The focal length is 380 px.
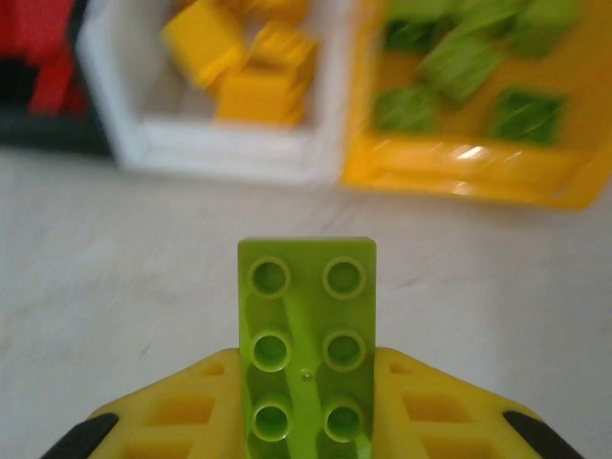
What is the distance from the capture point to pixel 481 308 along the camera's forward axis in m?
0.20

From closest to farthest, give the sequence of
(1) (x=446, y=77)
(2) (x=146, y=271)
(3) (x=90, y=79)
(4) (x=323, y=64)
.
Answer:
(4) (x=323, y=64), (3) (x=90, y=79), (1) (x=446, y=77), (2) (x=146, y=271)

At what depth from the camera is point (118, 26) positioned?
182mm

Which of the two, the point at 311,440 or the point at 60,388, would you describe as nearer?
the point at 311,440

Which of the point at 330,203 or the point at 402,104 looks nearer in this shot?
the point at 402,104

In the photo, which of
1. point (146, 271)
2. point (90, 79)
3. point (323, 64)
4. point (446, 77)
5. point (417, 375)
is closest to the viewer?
point (417, 375)

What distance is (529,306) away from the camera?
0.20 m

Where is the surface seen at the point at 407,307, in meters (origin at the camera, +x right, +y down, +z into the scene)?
(0.059, 0.042, 0.207)

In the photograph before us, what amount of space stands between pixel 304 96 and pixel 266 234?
0.08 m

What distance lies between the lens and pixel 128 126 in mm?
194

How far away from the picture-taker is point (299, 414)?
0.08 meters

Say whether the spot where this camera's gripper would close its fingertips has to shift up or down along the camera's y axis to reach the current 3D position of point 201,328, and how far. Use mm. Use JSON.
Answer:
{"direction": "down", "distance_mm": 22}

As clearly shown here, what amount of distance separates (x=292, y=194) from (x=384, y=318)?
0.09 metres

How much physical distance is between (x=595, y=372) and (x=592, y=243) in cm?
6.7

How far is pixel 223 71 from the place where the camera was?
8.03 inches

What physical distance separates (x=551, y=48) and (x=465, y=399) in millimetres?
218

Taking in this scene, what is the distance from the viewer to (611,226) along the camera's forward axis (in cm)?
20.3

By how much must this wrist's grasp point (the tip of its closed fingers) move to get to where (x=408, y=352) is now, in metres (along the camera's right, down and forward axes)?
(0.056, 0.031, 0.110)

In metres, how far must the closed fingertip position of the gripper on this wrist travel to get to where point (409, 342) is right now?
0.13

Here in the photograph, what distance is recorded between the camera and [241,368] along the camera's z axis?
0.267 ft

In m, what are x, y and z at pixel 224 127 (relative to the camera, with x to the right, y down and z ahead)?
(-0.039, -0.052, 0.190)

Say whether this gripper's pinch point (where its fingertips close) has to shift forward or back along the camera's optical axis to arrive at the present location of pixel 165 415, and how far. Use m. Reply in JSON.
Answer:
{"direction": "back", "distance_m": 0.024}

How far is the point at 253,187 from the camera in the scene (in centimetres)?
22.9

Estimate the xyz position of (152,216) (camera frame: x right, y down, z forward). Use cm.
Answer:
(-9.3, -0.9, 23.3)

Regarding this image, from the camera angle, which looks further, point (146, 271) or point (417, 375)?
point (146, 271)

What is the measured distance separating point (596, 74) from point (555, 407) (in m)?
0.16

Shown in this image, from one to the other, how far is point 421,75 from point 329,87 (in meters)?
0.09
